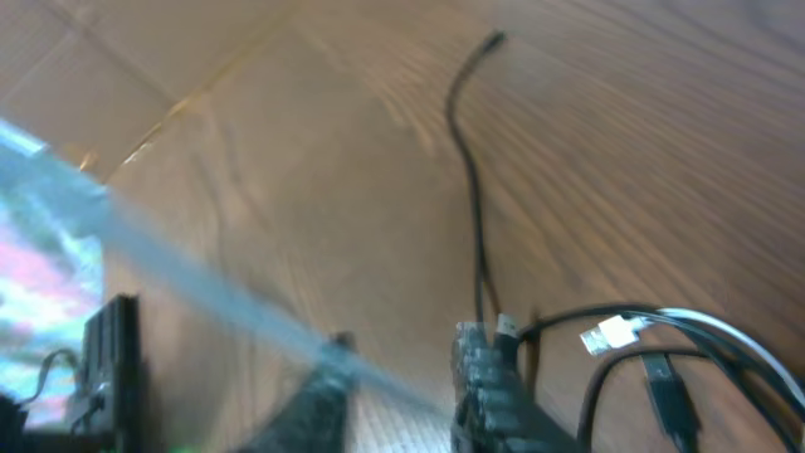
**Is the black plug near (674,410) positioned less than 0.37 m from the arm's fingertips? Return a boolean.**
true

